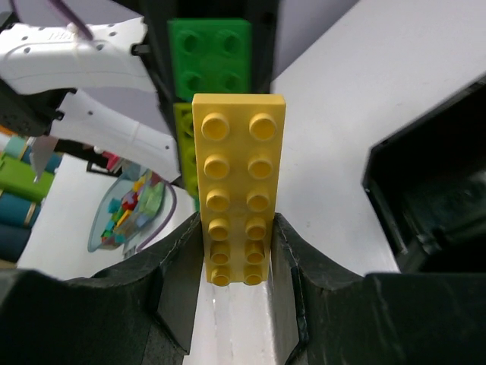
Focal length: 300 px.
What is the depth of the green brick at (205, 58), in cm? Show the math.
Actual size ~ 3.3 cm
Endpoints: (173, 60), (250, 57)
Apparent size = sqrt((250 - 173)**2 + (60 - 57)**2) = 77 px
Distance = focal length * actual size / apparent size = 300 * 3.3 / 77 = 12.9 cm
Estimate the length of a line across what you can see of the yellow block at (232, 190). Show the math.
Actual size ~ 3.1 cm
Endpoints: (199, 190), (276, 190)
Apparent size = 276 - 199 = 77 px
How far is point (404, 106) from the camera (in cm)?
40.6
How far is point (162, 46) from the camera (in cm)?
15.1
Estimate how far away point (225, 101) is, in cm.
10.1
